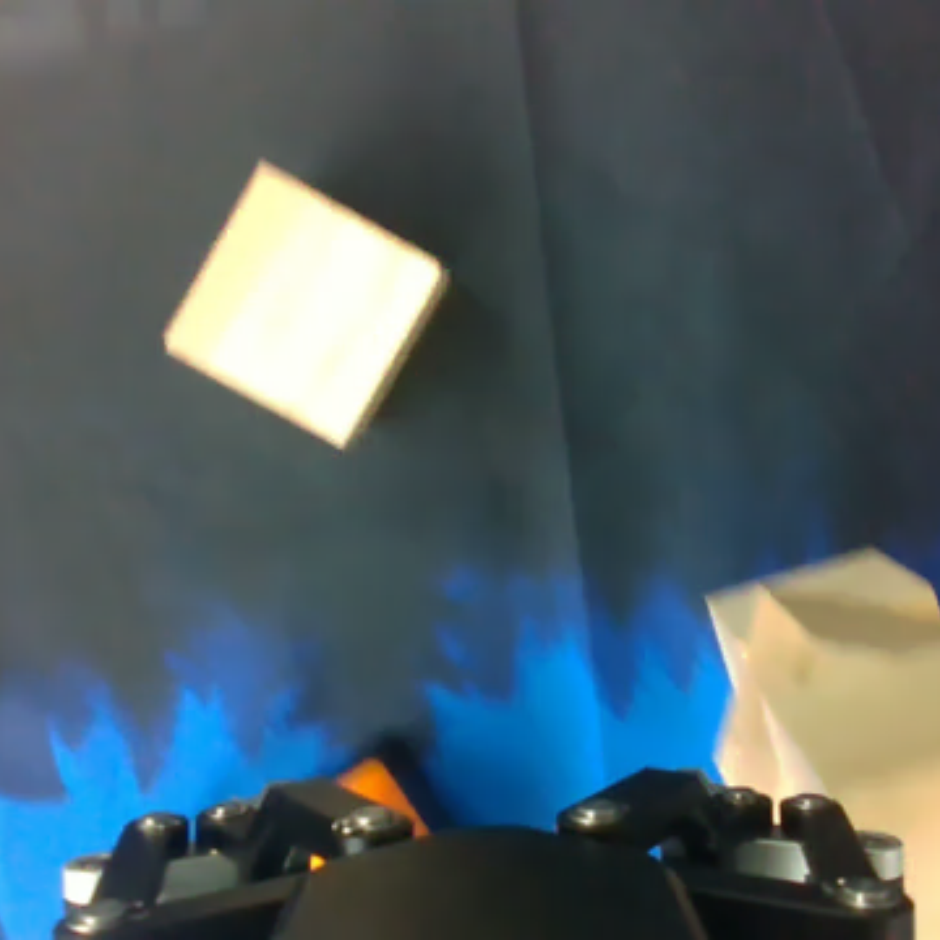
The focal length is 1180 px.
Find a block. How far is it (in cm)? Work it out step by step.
Position in the image: (317, 288)
Edges: (210, 254), (402, 362)
Size in the image = sqrt((402 - 210)^2 + (362 - 254)^2) = 220 px
Actual size: about 6.3 cm
Depth = focal length * actual size / size in the image = 1180 * 6.3 / 220 = 33.8 cm
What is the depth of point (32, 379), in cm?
40.1
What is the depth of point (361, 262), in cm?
34.0
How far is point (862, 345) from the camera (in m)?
0.402
